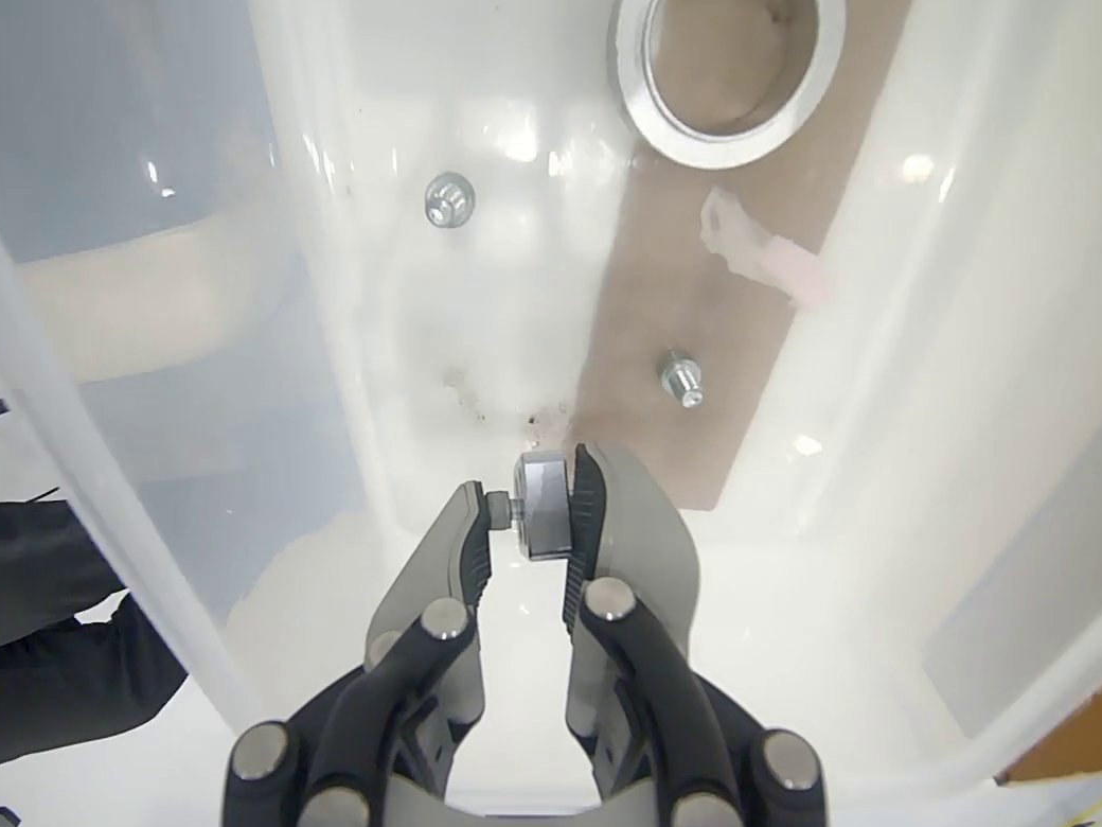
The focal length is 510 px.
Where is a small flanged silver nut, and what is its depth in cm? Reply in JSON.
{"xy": [447, 200], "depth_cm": 13.0}
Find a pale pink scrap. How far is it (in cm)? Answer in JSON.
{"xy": [758, 250], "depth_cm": 14.3}
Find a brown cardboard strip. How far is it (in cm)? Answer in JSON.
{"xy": [668, 266], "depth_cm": 14.5}
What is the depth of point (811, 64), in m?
0.106
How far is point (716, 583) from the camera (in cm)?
22.8
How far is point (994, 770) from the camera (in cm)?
13.0
